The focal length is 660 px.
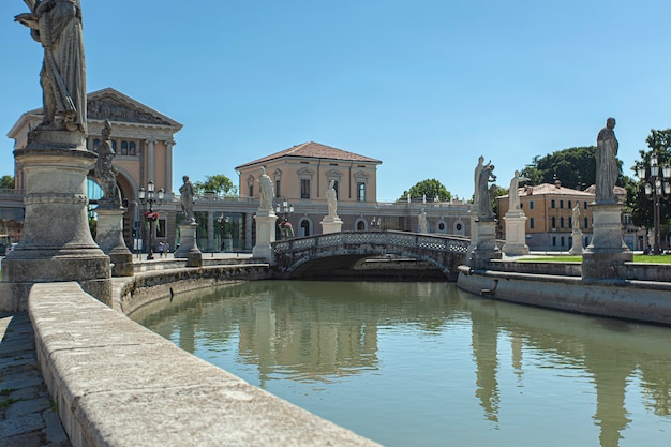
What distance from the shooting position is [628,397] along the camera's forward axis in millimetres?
9359

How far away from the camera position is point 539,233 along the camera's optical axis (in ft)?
235

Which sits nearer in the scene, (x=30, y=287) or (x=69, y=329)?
(x=69, y=329)

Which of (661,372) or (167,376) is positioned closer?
(167,376)

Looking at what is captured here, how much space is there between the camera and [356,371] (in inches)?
441

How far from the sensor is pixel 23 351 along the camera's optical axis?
546cm

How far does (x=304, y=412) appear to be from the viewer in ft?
8.16

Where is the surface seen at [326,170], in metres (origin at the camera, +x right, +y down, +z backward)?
(-0.92, -5.28, -66.62)

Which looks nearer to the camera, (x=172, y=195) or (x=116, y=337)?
(x=116, y=337)

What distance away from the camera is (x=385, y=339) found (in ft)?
48.9

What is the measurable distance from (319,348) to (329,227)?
83.1 ft

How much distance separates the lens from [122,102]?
2254 inches

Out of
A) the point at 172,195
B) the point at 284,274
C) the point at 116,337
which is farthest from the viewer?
the point at 172,195

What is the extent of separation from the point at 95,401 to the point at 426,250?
3002 centimetres

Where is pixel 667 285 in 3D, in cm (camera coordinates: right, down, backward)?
(751, 141, -1501)

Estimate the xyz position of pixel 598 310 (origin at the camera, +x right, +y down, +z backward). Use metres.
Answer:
(6.82, 2.25, -17.20)

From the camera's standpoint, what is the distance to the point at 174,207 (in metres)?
59.0

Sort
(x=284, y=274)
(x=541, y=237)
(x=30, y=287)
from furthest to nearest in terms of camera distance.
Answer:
(x=541, y=237) > (x=284, y=274) > (x=30, y=287)

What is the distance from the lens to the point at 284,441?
7.00 feet

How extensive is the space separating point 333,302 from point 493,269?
601 centimetres

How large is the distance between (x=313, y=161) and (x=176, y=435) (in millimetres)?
63955

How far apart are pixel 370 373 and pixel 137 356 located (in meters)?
7.85

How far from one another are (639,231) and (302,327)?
210ft
